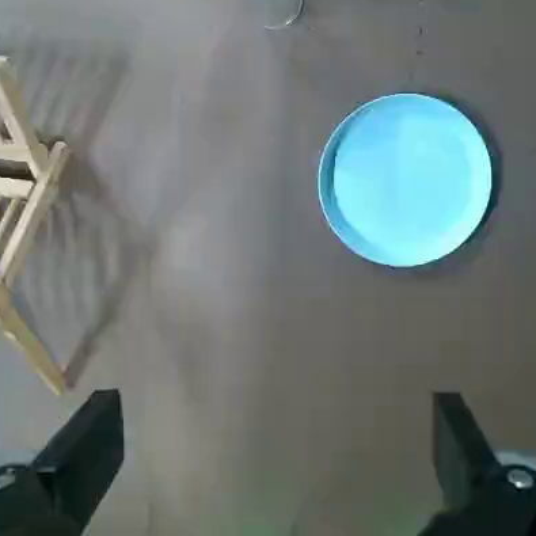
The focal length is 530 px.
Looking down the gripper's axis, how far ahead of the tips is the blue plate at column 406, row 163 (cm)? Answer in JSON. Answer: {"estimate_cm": 42.9}
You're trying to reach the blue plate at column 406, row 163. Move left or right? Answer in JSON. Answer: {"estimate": "right"}
